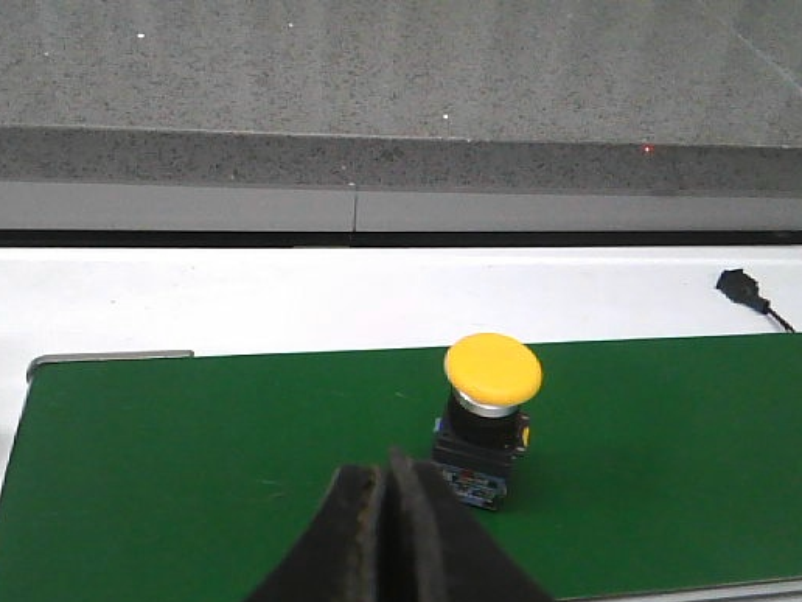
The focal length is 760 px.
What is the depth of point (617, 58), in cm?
65.9
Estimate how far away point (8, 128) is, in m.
0.48
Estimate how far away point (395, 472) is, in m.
0.12
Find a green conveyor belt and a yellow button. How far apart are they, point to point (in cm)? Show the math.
Green conveyor belt: at (703, 459), depth ≈ 36.6 cm
Yellow button: at (493, 369), depth ≈ 29.6 cm
Difference across the image ≈ 11.9 cm
Depth difference = 36.6 - 29.6 = 7.0 cm
Total distance = sqrt(difference across the image^2 + depth difference^2) = sqrt(11.9^2 + 7.0^2) = 13.8 cm
